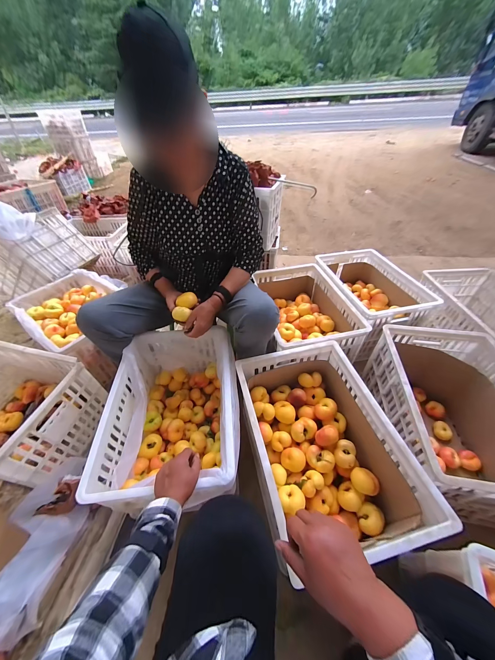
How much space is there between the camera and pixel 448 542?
1.491ft

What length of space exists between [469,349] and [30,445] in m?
1.411

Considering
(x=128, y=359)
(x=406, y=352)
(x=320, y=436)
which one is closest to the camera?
(x=320, y=436)

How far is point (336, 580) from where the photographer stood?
0.879 ft

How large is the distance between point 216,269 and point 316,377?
0.527 metres

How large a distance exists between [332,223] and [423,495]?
219.6 centimetres

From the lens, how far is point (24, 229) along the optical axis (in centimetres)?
103.7

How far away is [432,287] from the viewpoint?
40.93 inches

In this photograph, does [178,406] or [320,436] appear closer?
[320,436]

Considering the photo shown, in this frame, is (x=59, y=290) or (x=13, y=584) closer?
(x=13, y=584)

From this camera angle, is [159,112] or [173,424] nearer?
[159,112]

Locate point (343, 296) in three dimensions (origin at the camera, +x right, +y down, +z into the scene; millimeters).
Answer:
(402, -140, 977)

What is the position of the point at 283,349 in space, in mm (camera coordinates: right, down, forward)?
(122, 64, 785)

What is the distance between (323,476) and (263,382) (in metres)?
0.320

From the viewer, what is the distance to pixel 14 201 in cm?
142.7

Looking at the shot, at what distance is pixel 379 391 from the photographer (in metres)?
0.827

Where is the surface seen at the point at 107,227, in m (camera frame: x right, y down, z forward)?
(-1.023, -0.753, 1.705)

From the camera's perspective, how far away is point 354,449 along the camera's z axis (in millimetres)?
682

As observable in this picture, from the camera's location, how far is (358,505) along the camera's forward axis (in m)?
0.622

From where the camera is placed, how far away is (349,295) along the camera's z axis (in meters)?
0.982

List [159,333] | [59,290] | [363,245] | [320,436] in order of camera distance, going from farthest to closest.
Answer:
[363,245]
[59,290]
[159,333]
[320,436]

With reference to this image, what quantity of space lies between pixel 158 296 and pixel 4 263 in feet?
2.972

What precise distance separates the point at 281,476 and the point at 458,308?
91.7 centimetres
